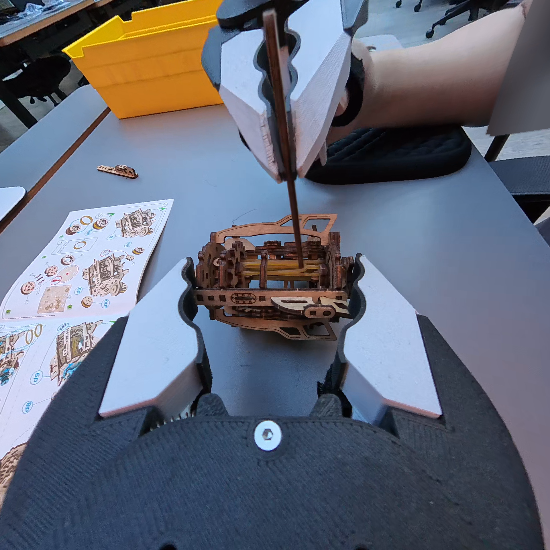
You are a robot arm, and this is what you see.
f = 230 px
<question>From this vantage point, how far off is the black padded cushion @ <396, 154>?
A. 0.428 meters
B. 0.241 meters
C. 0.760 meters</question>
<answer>B</answer>
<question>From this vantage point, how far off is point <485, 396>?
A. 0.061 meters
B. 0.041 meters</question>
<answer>A</answer>
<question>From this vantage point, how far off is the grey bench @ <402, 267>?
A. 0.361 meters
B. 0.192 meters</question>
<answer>B</answer>
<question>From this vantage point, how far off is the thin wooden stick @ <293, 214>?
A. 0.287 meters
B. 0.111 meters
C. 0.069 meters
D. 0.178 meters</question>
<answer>B</answer>
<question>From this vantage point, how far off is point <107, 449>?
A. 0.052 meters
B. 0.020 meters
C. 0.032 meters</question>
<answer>A</answer>
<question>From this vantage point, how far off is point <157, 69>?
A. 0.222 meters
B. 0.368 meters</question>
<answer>B</answer>
